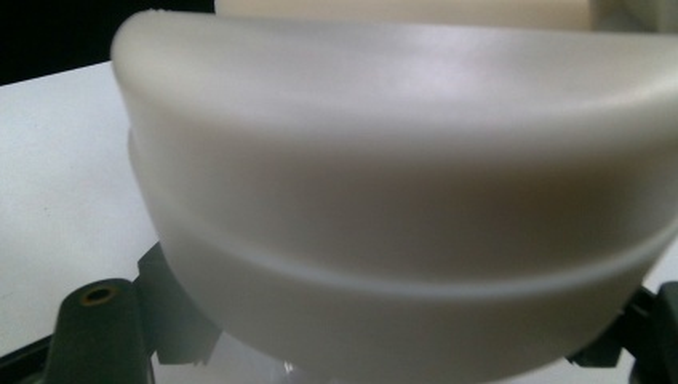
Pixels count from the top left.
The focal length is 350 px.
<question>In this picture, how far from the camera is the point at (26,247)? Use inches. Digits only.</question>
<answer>7</answer>
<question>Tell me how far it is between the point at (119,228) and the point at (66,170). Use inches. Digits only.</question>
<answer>3</answer>
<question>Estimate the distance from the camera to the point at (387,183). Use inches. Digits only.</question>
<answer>3</answer>
